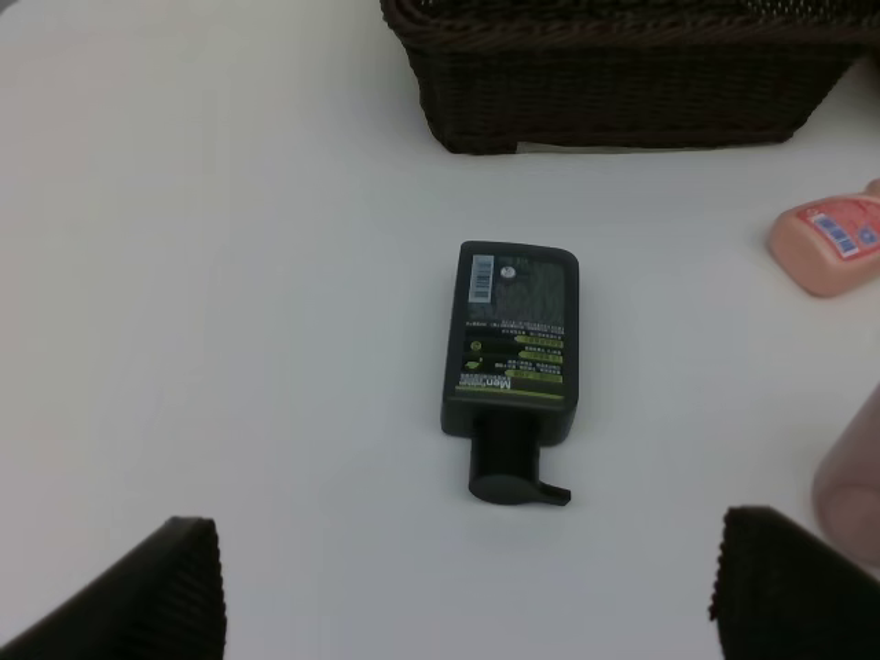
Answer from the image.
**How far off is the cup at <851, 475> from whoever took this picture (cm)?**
36.0 centimeters.

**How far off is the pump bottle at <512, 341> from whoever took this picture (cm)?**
40.4 centimeters.

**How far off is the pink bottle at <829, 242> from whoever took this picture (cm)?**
44.6 centimeters.

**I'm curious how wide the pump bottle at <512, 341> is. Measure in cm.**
Best guess: 6.3 centimeters.

